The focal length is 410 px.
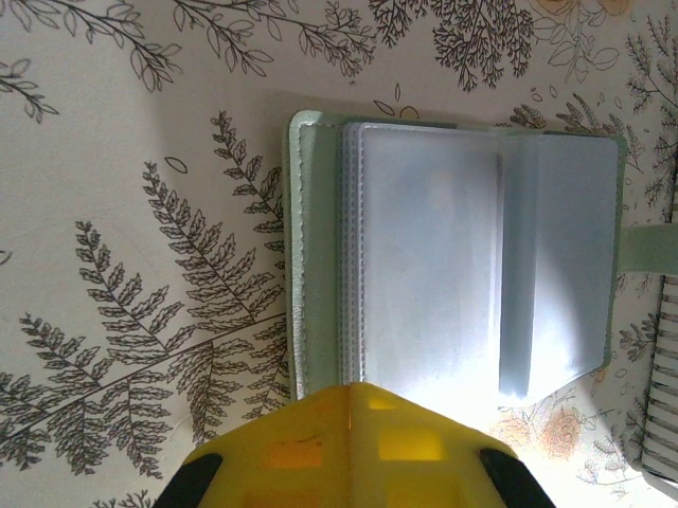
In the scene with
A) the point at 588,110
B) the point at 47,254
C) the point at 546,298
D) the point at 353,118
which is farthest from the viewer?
the point at 588,110

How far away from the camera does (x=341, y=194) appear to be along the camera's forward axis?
0.333ft

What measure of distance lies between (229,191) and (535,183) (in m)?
0.098

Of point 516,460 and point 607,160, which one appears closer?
point 516,460

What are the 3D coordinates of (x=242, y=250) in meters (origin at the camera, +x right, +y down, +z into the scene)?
(-0.025, -0.001, 0.101)

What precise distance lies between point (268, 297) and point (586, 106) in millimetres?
152

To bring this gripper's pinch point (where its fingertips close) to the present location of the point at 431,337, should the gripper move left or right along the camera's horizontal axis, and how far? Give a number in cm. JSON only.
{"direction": "right", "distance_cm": 2.4}

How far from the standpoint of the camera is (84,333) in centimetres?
8.6

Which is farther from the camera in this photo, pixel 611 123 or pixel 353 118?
pixel 611 123

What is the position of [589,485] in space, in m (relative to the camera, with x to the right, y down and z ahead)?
(0.125, 0.117, 0.207)

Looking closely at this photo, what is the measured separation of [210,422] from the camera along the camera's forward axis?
4.03 inches

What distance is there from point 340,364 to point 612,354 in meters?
0.165

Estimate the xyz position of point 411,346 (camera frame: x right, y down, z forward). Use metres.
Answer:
(0.019, 0.026, 0.115)

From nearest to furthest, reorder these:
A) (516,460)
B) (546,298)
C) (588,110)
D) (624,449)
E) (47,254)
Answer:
(516,460) → (47,254) → (546,298) → (588,110) → (624,449)

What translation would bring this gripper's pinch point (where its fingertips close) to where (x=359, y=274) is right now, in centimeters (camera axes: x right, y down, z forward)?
(0.2, -2.9, 1.0)

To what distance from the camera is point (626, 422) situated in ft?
0.721

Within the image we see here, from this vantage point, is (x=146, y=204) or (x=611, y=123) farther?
(x=611, y=123)

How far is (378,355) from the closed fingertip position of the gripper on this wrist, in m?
0.020

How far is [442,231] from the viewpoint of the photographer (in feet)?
0.383

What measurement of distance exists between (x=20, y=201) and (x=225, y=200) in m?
0.039

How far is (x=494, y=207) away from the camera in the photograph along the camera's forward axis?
127mm

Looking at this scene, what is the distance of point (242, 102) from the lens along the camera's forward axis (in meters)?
0.097

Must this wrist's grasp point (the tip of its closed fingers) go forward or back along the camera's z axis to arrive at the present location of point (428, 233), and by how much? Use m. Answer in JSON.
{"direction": "forward", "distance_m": 0.020}

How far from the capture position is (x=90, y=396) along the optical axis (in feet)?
0.288

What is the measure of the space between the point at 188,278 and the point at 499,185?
3.76 inches

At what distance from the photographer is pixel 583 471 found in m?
0.202

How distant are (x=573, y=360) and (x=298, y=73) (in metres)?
0.148
